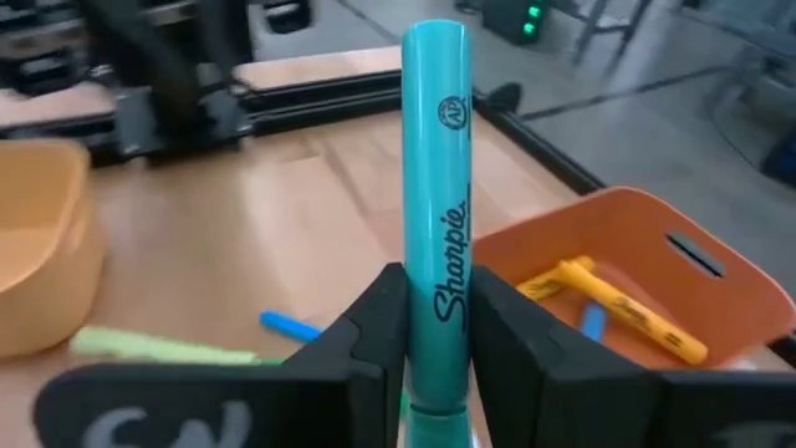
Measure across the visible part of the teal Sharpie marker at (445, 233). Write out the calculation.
Physical span ~ 1.8 cm
Opposite edges: (404, 233), (470, 233)
Span in pixels = 470 - 404 = 66 px
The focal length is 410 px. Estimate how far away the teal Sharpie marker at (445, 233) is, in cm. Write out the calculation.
Depth = focal length * physical span / span in pixels = 410 * 1.8 / 66 = 11.2 cm
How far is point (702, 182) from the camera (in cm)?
200.2
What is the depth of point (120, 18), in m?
0.22
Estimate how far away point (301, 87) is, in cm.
50.6
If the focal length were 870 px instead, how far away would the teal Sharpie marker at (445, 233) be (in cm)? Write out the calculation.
Depth = focal length * physical span / span in pixels = 870 * 1.8 / 66 = 23.7 cm
